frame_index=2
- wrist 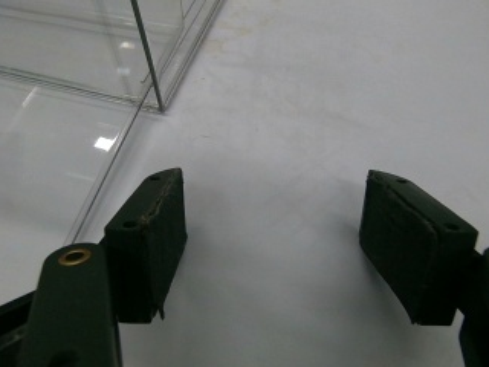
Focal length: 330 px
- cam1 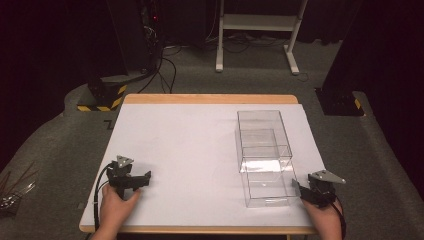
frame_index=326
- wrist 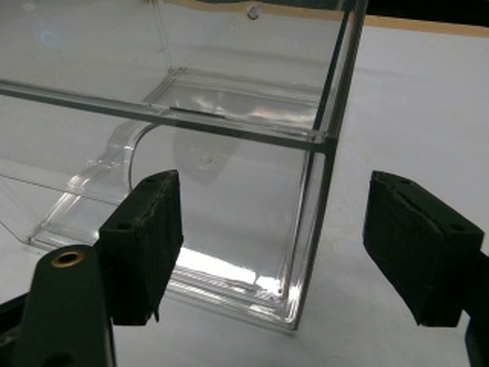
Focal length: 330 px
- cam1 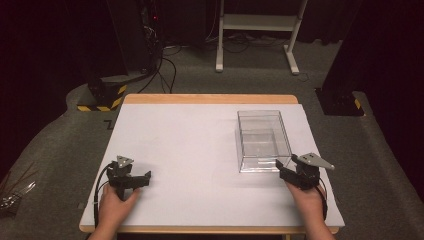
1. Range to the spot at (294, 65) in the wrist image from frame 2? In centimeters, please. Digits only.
15.1
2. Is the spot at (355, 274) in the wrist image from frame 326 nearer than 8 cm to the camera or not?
no
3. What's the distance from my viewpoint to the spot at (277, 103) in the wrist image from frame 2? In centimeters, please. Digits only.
13.9
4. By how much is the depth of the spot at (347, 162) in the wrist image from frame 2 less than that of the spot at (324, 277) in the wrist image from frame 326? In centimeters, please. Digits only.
3.9
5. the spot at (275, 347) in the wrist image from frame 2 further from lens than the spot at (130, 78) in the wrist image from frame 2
no
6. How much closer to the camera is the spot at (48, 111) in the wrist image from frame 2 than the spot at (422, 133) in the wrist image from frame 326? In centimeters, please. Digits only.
9.7
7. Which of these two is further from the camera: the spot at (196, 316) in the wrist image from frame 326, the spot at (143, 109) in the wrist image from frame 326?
spot at (196, 316) in the wrist image from frame 326
